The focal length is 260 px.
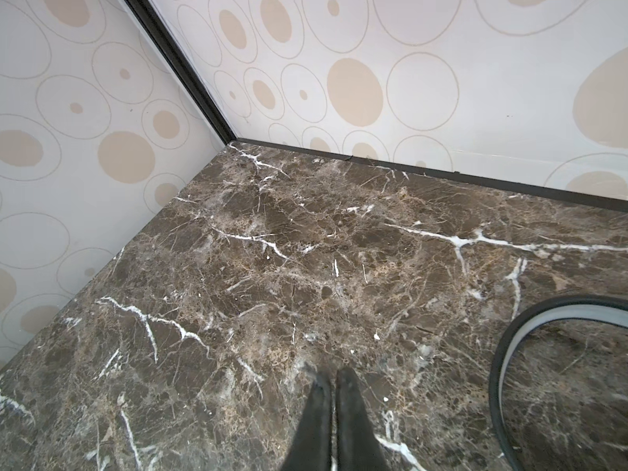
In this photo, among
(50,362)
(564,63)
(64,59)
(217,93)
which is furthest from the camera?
(217,93)

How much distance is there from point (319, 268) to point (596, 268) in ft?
1.00

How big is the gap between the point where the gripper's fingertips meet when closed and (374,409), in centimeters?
20.1

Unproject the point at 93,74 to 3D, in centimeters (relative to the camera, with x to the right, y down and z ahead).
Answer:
(-42.4, -29.1, 54.3)

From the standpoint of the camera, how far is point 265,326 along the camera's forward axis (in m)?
0.35

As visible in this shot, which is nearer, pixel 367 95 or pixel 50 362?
pixel 367 95

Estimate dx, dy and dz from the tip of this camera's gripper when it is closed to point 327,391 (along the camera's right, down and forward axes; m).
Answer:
(0.009, 0.104, 0.184)

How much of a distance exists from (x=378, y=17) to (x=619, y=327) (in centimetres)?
39.6

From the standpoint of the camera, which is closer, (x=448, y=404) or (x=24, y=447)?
(x=448, y=404)

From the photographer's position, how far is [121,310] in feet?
1.58

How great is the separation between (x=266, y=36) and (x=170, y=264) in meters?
0.41

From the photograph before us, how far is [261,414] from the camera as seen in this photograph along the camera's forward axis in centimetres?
29.4

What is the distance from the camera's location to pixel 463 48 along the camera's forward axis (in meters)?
0.29

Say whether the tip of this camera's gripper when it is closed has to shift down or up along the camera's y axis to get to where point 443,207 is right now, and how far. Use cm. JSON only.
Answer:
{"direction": "up", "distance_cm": 8.6}

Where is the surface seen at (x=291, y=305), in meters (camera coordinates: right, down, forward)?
(-0.028, 0.088, 0.357)

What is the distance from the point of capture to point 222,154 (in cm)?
68.4

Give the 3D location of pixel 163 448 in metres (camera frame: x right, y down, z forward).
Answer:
(-0.169, 0.225, 0.316)

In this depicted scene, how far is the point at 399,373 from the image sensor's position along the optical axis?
0.26m

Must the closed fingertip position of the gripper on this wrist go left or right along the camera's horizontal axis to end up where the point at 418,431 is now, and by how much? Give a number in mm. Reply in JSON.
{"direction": "right", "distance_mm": 88}

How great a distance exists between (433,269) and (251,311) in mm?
246

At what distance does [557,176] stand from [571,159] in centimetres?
2.4

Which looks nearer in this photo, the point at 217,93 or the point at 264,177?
the point at 264,177

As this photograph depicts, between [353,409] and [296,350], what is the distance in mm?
261

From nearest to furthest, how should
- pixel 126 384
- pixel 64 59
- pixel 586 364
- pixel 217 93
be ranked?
1. pixel 586 364
2. pixel 126 384
3. pixel 64 59
4. pixel 217 93

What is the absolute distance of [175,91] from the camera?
0.65 meters

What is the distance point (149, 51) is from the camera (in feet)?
1.95

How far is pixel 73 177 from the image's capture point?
0.56m
